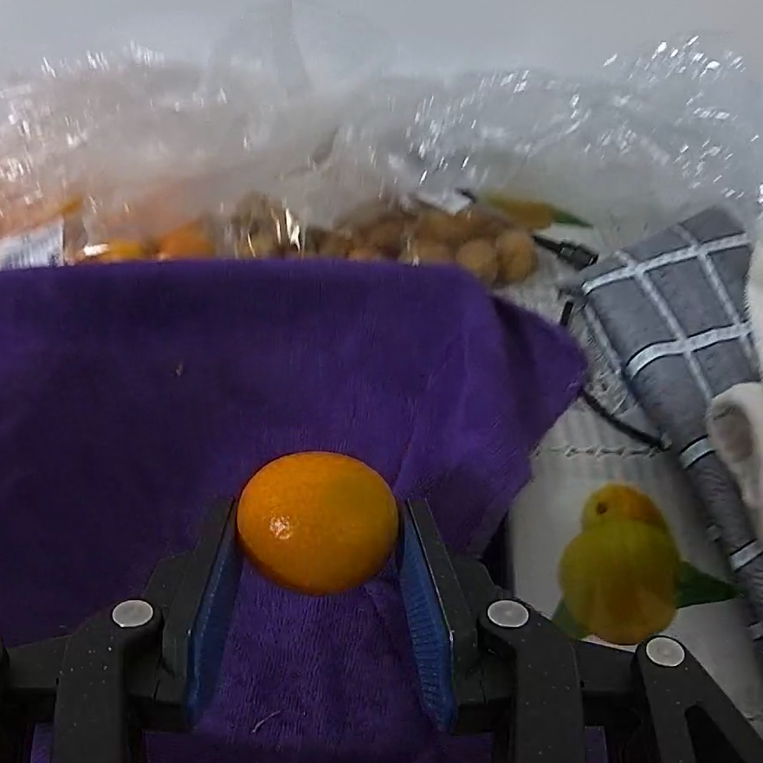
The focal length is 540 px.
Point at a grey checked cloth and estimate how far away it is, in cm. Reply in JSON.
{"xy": [700, 378], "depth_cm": 17.1}
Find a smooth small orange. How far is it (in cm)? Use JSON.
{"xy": [319, 520], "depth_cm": 10.2}
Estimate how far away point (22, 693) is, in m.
0.061
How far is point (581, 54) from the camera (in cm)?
24.6
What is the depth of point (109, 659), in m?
0.064
